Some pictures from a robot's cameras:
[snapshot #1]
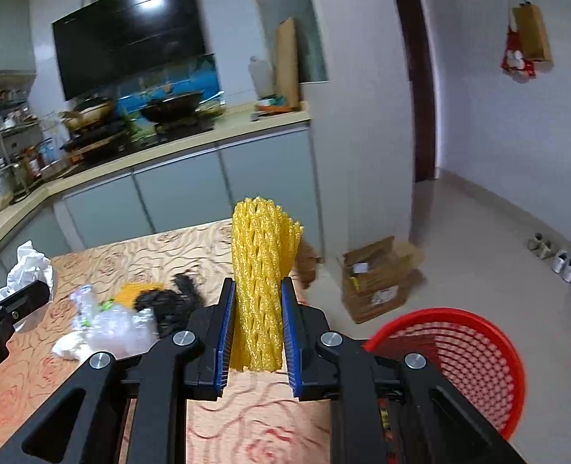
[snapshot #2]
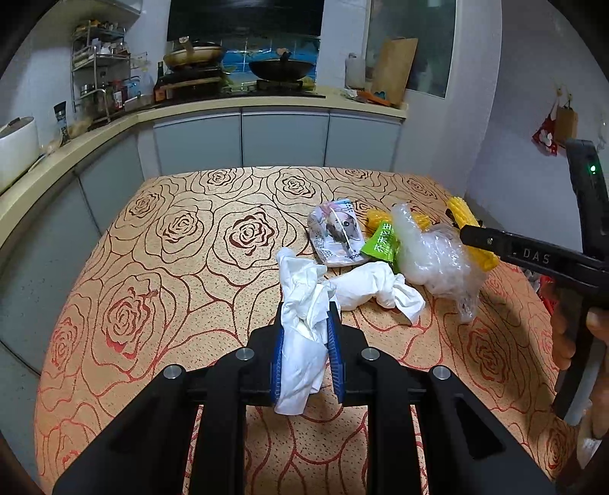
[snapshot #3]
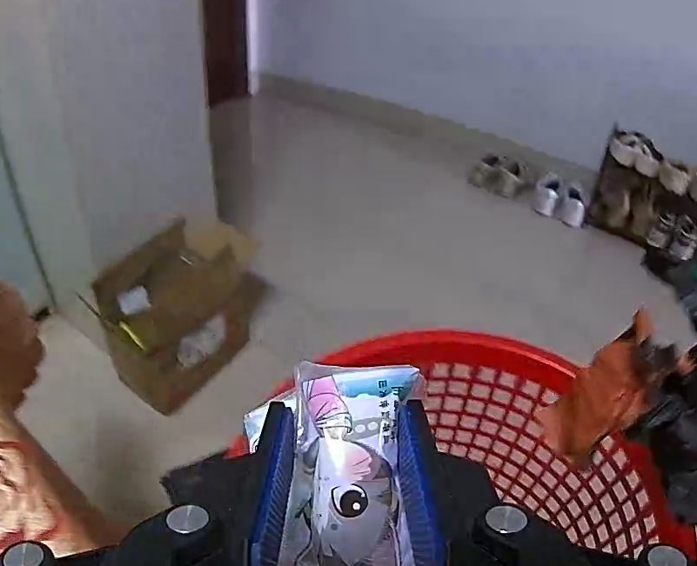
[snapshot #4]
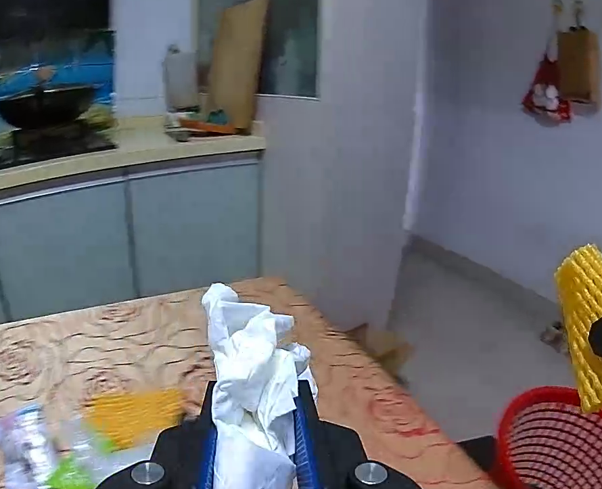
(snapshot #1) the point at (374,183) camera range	0.972 m.
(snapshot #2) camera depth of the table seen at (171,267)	0.227 m.
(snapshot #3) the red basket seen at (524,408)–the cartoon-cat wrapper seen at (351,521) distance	0.190 m.
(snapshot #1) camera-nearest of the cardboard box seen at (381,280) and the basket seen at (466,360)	The basket.
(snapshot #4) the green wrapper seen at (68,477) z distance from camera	0.210 m.
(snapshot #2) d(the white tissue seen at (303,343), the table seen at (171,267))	0.199 m.
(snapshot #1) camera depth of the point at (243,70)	1.362 m.
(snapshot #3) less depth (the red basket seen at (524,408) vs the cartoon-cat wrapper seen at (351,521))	The cartoon-cat wrapper.
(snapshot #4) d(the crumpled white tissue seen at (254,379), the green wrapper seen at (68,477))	0.211 m.
